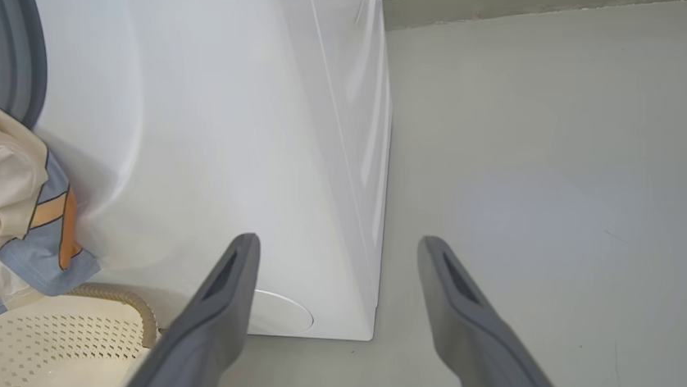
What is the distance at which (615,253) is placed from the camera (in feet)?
1.512

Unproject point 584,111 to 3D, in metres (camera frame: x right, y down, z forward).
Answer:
(0.369, -0.125, 0.614)

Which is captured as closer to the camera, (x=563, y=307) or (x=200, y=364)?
(x=200, y=364)

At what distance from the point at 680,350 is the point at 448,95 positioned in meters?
0.472

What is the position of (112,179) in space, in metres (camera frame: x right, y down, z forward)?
(-0.164, -0.010, 0.277)

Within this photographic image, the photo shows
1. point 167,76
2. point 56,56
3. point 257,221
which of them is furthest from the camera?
point 257,221

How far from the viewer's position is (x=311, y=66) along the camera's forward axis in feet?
0.684

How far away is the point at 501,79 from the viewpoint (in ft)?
2.306

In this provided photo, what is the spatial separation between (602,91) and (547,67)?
10.3 cm

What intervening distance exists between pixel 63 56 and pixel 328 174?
6.62 inches

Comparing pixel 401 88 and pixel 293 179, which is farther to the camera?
pixel 401 88

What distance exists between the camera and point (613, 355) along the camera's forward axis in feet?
1.291

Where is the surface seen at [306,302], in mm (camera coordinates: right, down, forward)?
(-34, 102, 375)

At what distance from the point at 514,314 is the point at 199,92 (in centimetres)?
39.5

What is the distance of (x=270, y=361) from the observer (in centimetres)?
45.8

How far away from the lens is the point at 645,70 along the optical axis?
0.646 m

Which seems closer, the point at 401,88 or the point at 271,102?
the point at 271,102

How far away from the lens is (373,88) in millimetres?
438

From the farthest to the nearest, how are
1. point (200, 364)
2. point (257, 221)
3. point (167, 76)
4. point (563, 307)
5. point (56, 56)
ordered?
point (563, 307)
point (257, 221)
point (56, 56)
point (167, 76)
point (200, 364)

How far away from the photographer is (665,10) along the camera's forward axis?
2.444ft

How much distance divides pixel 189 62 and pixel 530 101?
60.5cm

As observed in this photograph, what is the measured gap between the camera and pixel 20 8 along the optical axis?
7.73 inches

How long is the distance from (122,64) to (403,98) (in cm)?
56.8
